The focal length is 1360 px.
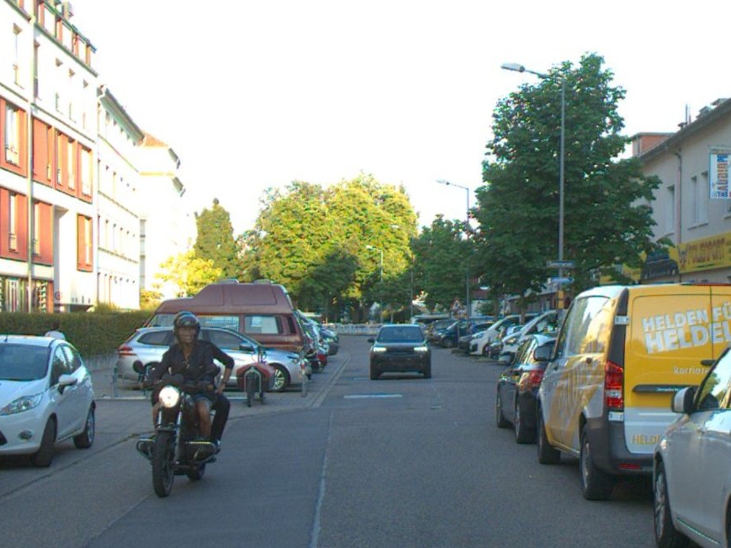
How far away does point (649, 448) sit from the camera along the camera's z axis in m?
11.2

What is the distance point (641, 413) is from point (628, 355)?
0.48 meters

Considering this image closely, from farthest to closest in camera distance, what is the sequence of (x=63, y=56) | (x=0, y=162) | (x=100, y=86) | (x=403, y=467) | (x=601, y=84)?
(x=100, y=86) → (x=63, y=56) → (x=0, y=162) → (x=601, y=84) → (x=403, y=467)

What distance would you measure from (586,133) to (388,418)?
817 inches

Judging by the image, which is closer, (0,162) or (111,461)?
(111,461)

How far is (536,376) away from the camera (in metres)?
17.6

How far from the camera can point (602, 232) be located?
4349cm

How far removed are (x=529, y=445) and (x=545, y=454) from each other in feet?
7.28

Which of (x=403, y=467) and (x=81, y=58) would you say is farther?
(x=81, y=58)

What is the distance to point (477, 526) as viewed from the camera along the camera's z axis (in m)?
10.3

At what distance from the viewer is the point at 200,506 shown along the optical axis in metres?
11.9

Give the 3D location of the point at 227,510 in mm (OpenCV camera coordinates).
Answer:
(-1152, 1894, 11409)

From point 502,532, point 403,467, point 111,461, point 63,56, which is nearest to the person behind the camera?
point 502,532

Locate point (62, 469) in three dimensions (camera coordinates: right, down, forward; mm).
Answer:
(-3538, 2190, 16070)

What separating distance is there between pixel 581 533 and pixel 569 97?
33.7 m

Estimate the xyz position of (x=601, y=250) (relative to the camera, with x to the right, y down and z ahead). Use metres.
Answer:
(7.43, -0.71, 42.55)

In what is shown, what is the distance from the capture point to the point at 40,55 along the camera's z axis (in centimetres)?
6325

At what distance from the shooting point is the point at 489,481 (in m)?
13.3

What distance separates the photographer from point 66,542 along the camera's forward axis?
10.1 m

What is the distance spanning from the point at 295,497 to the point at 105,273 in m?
68.2

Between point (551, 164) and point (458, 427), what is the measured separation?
22152mm

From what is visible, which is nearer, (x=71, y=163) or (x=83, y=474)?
(x=83, y=474)

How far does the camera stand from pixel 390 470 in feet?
47.2
